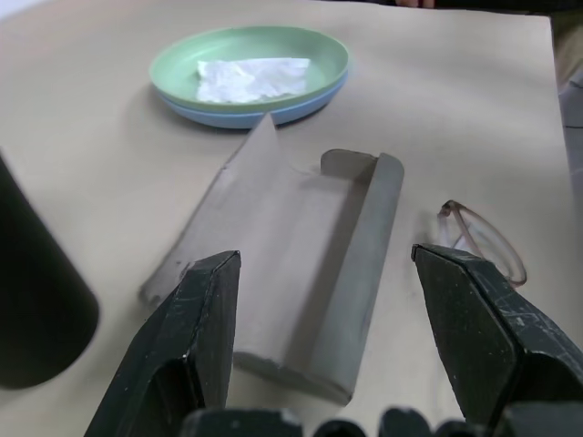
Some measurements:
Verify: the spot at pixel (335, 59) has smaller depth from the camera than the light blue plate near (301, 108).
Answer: No.
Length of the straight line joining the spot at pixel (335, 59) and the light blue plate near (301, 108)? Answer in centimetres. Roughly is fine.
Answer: 10 centimetres.
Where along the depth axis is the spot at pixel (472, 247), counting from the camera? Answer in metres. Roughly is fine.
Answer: 0.22 metres.
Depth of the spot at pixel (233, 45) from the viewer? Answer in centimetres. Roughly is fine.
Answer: 39 centimetres.
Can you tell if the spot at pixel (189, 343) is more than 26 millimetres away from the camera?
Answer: Yes.
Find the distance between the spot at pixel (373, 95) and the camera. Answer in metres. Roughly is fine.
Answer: 0.35 metres.
